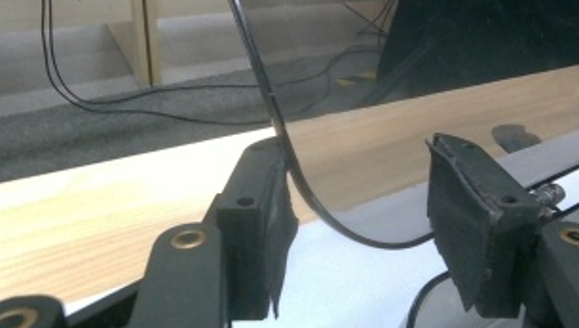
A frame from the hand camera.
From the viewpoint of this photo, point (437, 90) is 15.7cm away.
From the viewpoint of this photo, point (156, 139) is 124.9cm away.
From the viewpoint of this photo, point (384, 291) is 20.0cm away.
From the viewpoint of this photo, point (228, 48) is 165.8cm away.
